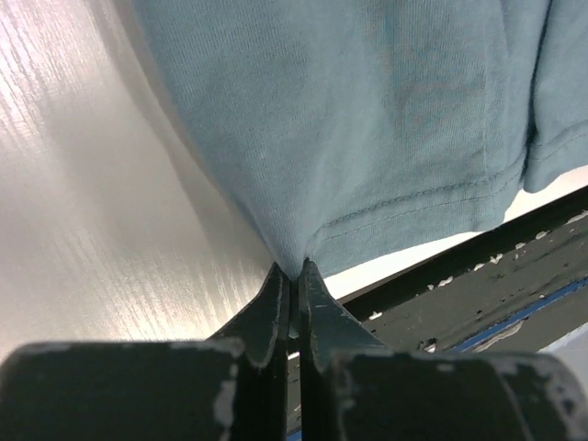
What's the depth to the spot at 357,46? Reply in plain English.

Somewhere near 12.2 centimetres.

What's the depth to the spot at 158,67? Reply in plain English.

Somewhere near 10.1 centimetres.

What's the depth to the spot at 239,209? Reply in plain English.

Somewhere near 13.1 centimetres.

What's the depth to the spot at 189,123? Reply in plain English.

Somewhere near 11.2 centimetres.

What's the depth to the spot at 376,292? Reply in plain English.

Somewhere near 18.8 centimetres.

